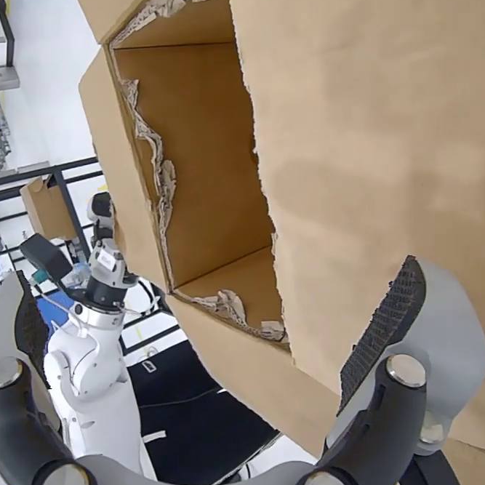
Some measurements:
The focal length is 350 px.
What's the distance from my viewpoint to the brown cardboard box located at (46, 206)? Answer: approx. 4.0 ft
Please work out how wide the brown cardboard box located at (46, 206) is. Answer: approx. 0.5 ft
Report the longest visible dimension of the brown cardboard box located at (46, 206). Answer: approx. 0.7 ft
